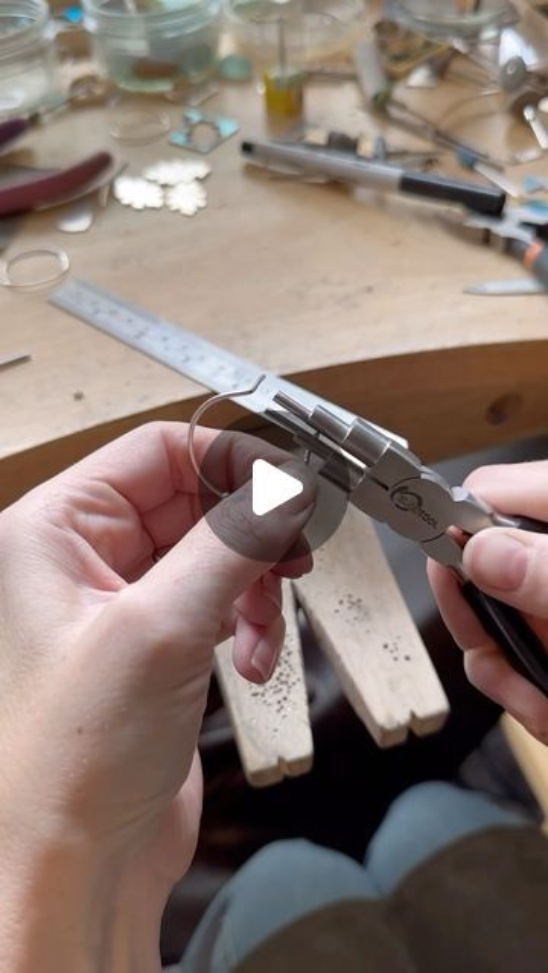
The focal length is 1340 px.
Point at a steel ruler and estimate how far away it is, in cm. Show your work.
Location: (180, 350)
Endpoints: (52, 292), (402, 441)
Span in pixels = √((402 - 52)² + (441 - 292)²) = 380 px
True span ≈ 13.9 cm
Depth = focal length · true span / span in pixels = 1340 · 13.9 / 380 = 49.0 cm
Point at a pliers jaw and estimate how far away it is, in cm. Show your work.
Location: (388, 481)
Endpoints: (274, 400), (469, 534)
Span in pixels = √((469 - 274)² + (534 - 400)²) = 237 px
True span ≈ 6.7 cm
Depth = focal length · true span / span in pixels = 1340 · 6.7 / 237 = 37.9 cm
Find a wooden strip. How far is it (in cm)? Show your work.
Location: (372, 634)
Endpoints: (332, 537), (405, 738)
Span in pixels = √((405 - 332)² + (738 - 537)²) = 214 px
True span ≈ 7.3 cm
Depth = focal length · true span / span in pixels = 1340 · 7.3 / 214 = 45.7 cm
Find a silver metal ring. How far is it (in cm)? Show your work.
Location: (194, 431)
Endpoints: (198, 479), (259, 376)
Span in pixels = √((259 - 198)² + (479 - 376)²) = 120 px
True span ≈ 3.7 cm
Depth = focal length · true span / span in pixels = 1340 · 3.7 / 120 = 41.3 cm
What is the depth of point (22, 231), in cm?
54.7
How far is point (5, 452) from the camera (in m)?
0.458
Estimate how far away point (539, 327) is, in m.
0.488
